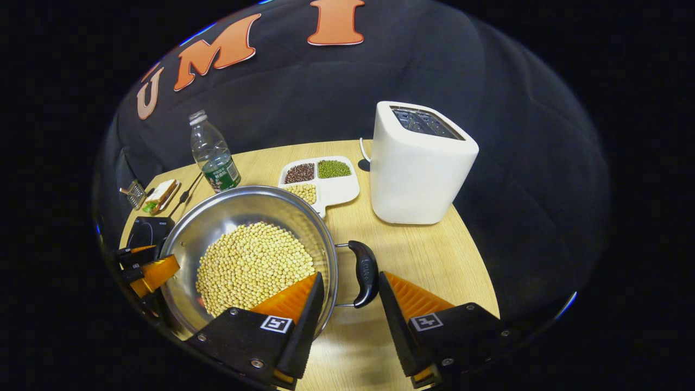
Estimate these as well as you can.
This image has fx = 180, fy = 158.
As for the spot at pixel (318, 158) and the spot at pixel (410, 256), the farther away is the spot at pixel (318, 158).
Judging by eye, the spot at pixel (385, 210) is 10.6 inches from the camera.
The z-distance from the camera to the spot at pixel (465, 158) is 6.8 inches.
